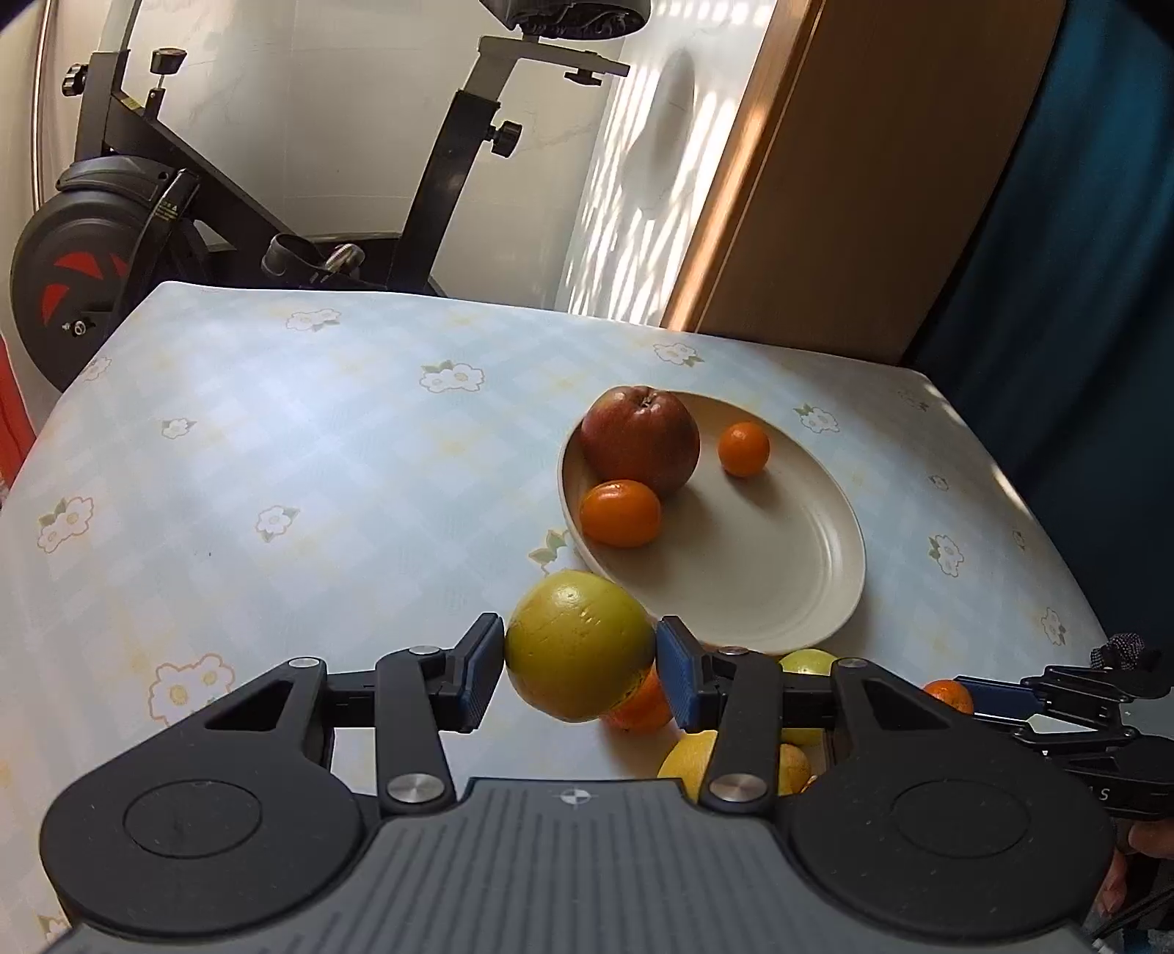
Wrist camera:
Query: Quick check: is the orange seen at [617, 511] narrow enough for fingers that open to 20 mm?
Result: no
Query: From the plate seen at [760, 561], in which camera directions and by how much does the apple seen at [637, 432] lie? Left/right, up/down, forward/back please.
Result: 77 mm to the left, then 73 mm up, then 23 mm back
Query: Could you work out how the plate seen at [760, 561] must move to reach the orange seen at [617, 511], in terms of the camera's left/right, up/down and forward/back?
Result: 89 mm to the left, then 31 mm up, then 36 mm back
